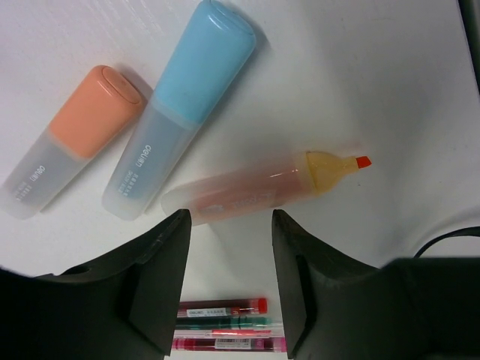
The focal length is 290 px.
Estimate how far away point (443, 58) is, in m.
0.110
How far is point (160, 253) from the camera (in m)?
0.095
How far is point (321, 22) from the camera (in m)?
0.108
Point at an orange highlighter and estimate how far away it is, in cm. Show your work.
Location: (277, 183)
Edge pixels: (165, 212), (369, 159)
Size in pixels = √((369 - 165)² + (212 - 159)²) = 211 px
Actual size ≈ 11.1 cm
Distance = focal length × actual size / size in pixels = 290 × 11.1 / 211 = 15.3 cm
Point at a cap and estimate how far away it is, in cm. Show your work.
Location: (217, 41)
Edge pixels: (175, 49), (231, 81)
Size in pixels = √((231 - 175)² + (81 - 49)²) = 64 px
Actual size ≈ 2.4 cm
Distance = focal length × actual size / size in pixels = 290 × 2.4 / 64 = 10.9 cm
